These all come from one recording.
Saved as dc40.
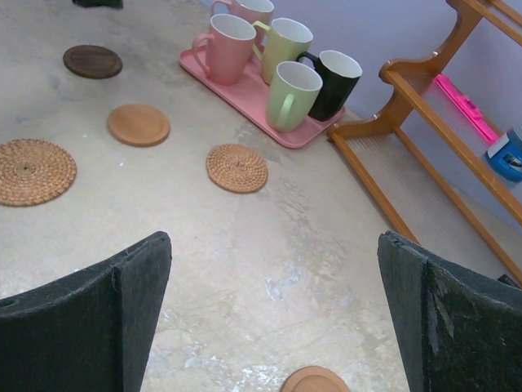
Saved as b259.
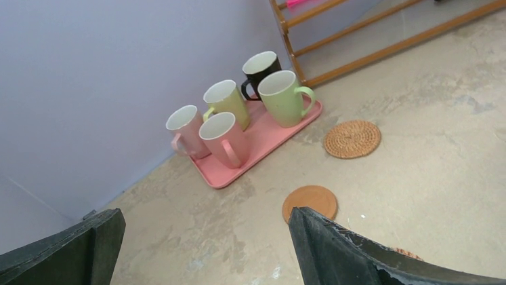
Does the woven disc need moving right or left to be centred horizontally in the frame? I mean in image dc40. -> Right.
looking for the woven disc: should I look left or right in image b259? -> Right.
